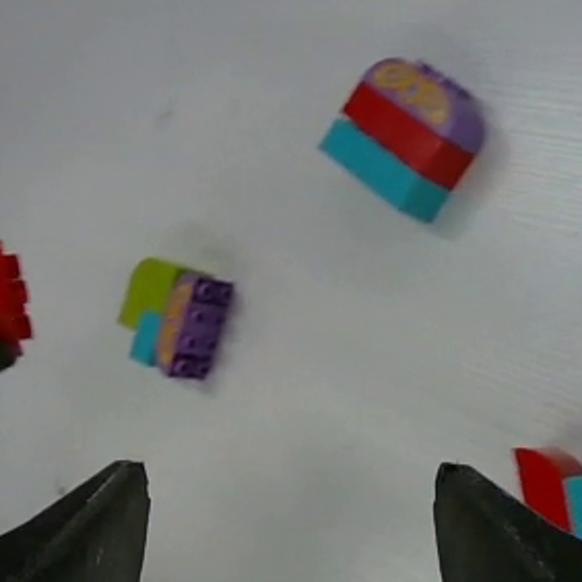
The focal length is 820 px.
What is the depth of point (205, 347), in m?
0.489
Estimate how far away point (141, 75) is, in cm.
56.1
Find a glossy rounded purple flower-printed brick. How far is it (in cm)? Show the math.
Pixel: (415, 87)
Edge pixels: (381, 62), (484, 133)
Size in pixels = √((484 - 381)² + (133 - 62)²) = 125 px
Real size ≈ 6.2 cm
Depth = focal length · real size / size in pixels = 820 · 6.2 / 125 = 40.7 cm
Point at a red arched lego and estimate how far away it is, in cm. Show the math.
Pixel: (370, 110)
Edge pixels: (349, 99), (460, 173)
Size in pixels = √((460 - 349)² + (173 - 99)²) = 133 px
Real size ≈ 6.8 cm
Depth = focal length · real size / size in pixels = 820 · 6.8 / 133 = 41.9 cm
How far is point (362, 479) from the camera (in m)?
0.424
